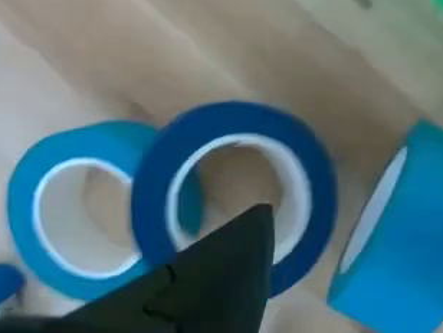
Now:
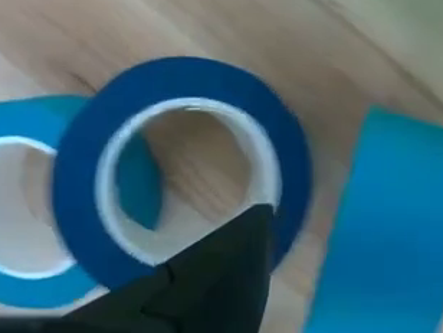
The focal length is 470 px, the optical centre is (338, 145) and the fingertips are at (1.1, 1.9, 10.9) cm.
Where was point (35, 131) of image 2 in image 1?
[104, 153]
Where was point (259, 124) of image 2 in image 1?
[295, 156]
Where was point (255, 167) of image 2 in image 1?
[289, 191]
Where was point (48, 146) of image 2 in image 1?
[116, 167]
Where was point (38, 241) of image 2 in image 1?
[98, 245]
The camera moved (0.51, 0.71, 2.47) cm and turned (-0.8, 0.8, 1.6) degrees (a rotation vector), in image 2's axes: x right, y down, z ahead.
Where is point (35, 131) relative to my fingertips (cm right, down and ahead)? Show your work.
In image 1: (104, 153)
Lens distortion: small
Without the rotation = (104, 153) rotated by (0.8, -0.8, -1.6) degrees = (96, 153)
Disparity in x = 96 - 35 = 61 px
Pixels from centre = 96 - 338 = -242 px
Depth = (focal length × move right - pixels from centre × move ahead) / disparity = (470 × 0.51 - (-242) × 2.47) / 61 = (239.7 - (-597.74)) / 61 = 837.44 / 61 = 13.7 cm
Right of the camera = (x - centre x) × depth / focal length = (35 - 338) × 13.7 / 470 = -8.8 cm
Down from the camera = (y - centre y) × depth / focal length = (131 - 145) × 13.7 / 470 = -0.4 cm
From the fingertips = (right, down, depth) - fingertips = (-8.8, -0.4, 13.7) - (1.1, 1.9, 10.9) = (-9.9, -2.3, 2.8) cm
Is that point where the fingertips would close? no
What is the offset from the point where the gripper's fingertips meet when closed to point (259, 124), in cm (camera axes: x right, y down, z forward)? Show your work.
In image 1: (295, 156)
Lens distortion: small
Without the rotation = (295, 156) rotated by (0.8, -0.8, -1.6) degrees = (289, 151)
Disparity in x = 289 - 259 = 30 px
Pixels from centre = 289 - 338 = -49 px
Depth = (focal length × move right - pixels from centre × move ahead) / disparity = (470 × 0.51 - (-49) × 2.47) / 30 = (239.7 - (-121.03)) / 30 = 360.73 / 30 = 12.0 cm
Right of the camera = (x - centre x) × depth / focal length = (259 - 338) × 12.0 / 470 = -2.0 cm
Down from the camera = (y - centre y) × depth / focal length = (124 - 145) × 12.0 / 470 = -0.5 cm
From the fingertips = (right, down, depth) - fingertips = (-2.0, -0.5, 12.0) - (1.1, 1.9, 10.9) = (-3.1, -2.4, 1.1) cm
Is that point where the fingertips would close? no
